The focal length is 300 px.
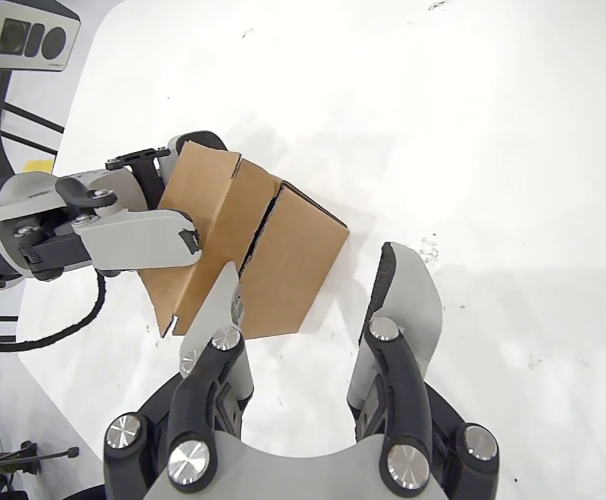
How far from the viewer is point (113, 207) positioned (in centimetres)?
12.3

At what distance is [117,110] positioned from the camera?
1.268ft

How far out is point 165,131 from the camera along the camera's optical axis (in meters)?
0.33

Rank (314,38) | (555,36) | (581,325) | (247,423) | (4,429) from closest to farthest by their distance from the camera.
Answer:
1. (581,325)
2. (555,36)
3. (247,423)
4. (314,38)
5. (4,429)

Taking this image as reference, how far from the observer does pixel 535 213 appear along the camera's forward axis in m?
0.14

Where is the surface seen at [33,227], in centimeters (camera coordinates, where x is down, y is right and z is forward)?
(-1.1, -12.7, 13.5)

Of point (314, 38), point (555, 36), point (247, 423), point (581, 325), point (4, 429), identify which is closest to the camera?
point (581, 325)

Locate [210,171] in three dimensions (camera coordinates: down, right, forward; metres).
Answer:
(-0.037, -0.045, 0.140)

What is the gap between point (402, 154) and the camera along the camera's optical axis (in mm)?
187

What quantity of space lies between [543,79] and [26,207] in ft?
0.89

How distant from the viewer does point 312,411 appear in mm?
190

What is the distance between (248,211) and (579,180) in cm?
16.5

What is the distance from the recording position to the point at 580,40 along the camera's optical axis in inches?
5.68

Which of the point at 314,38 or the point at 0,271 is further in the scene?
the point at 314,38

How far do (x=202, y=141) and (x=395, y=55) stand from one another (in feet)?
0.48

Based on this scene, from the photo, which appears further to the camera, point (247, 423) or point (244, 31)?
point (244, 31)

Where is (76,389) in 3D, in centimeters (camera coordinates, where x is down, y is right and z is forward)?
(16.3, -26.7, 33.6)

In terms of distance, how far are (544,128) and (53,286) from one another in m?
0.55

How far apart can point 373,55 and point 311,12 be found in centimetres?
8.3

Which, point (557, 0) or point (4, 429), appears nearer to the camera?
point (557, 0)

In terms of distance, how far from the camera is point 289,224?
0.16 metres

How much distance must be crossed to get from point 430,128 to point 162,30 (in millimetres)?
373

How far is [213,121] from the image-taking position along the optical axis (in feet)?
0.94
